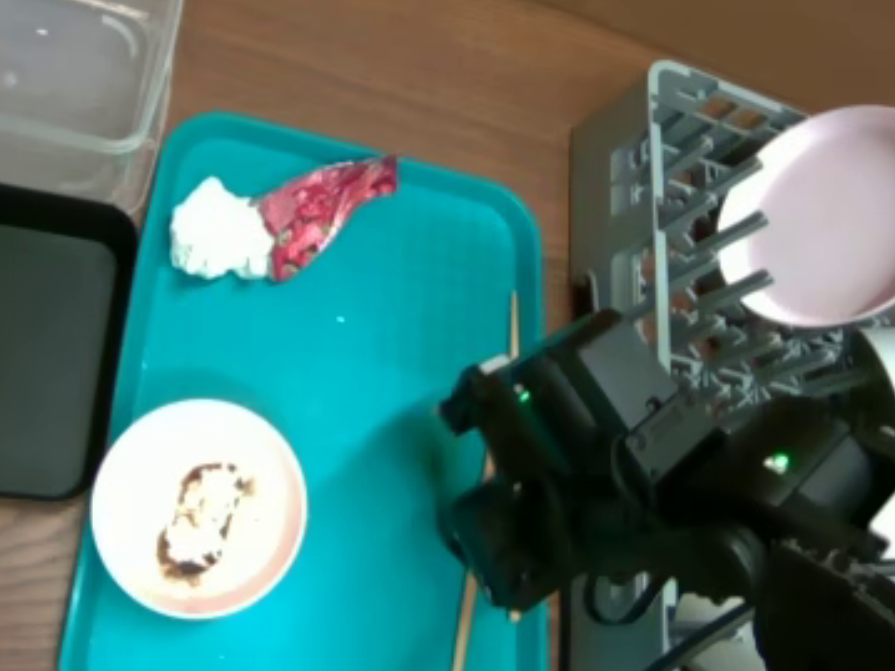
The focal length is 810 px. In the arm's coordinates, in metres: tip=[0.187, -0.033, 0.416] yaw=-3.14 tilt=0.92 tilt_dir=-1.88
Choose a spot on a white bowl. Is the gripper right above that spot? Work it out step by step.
White bowl: at (203, 430)
Spot straight below the gripper: (91, 609)
Error right in the image ≈ 0.049 m
Error up in the image ≈ 0.102 m
Image right, in the arm's axes = (cos(yaw), sin(yaw)) = (cos(-3.14), sin(-3.14)) = (-1.000, -0.002)
Image up, in the arm's axes = (-sin(yaw), cos(yaw)) = (0.002, -1.000)
Move = error right × image right + error up × image up = 0.049 × (-1.000, -0.002) + 0.102 × (0.002, -1.000) = (-0.049, -0.102) m
Target = tip + move = (0.187, -0.033) + (-0.049, -0.102) = (0.138, -0.135) m
Length of the move = √((-0.049)² + (-0.102)²) = 0.113 m
Lined up (within 0.02 m)? 0.113 ≥ 0.02, so no
